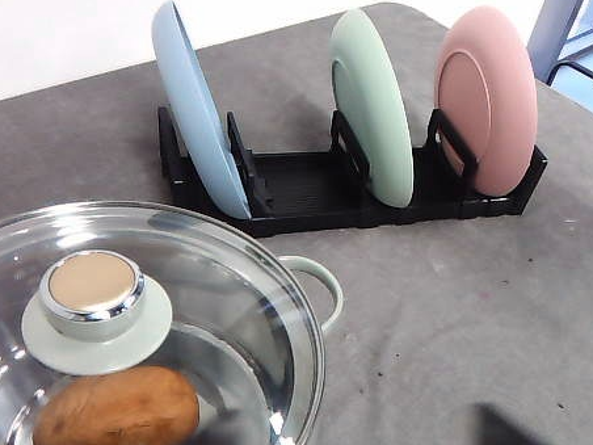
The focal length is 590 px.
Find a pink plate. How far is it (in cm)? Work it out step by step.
Position in the image: (487, 89)
Edges: (455, 23), (525, 172)
Size in the image = √((525 − 455)² + (172 − 23)²) = 165 px
Physical size ≈ 17.4 cm
Depth = focal length × physical size ÷ size in the image = 590 × 17.4 ÷ 165 = 62.2 cm
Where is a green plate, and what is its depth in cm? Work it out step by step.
Position in the image: (373, 103)
Edges: (345, 14), (396, 207)
Size in the image = √((396 − 345)² + (207 − 14)²) = 200 px
Physical size ≈ 19.3 cm
Depth = focal length × physical size ÷ size in the image = 590 × 19.3 ÷ 200 = 56.9 cm
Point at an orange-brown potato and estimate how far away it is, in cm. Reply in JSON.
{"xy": [116, 418], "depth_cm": 34.6}
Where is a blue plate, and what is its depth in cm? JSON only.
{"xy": [192, 96], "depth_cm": 47.5}
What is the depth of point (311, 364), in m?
0.36
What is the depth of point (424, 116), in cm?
85.1
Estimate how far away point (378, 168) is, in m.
0.58
